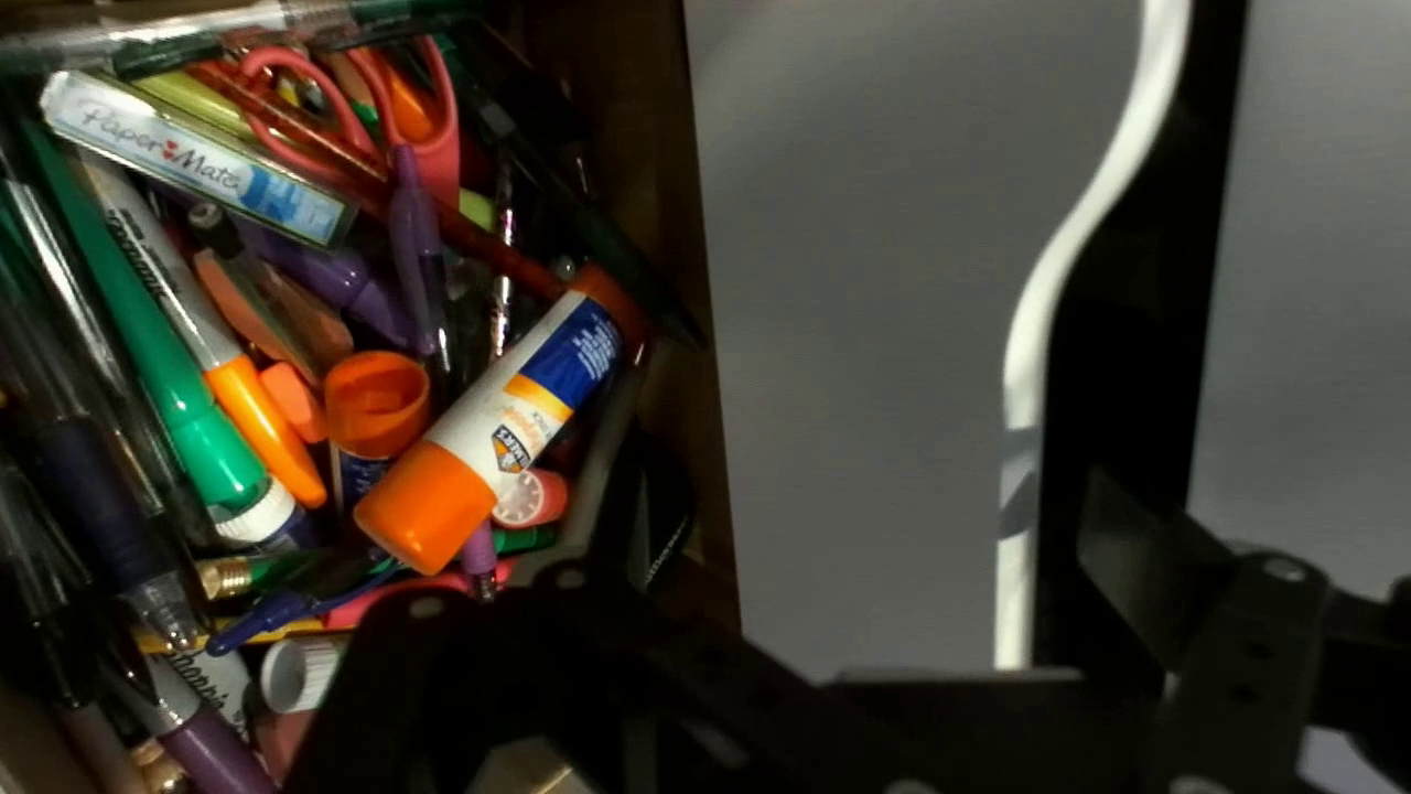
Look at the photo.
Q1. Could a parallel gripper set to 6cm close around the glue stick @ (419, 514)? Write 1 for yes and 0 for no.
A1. 1

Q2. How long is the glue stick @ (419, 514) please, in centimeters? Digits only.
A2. 10

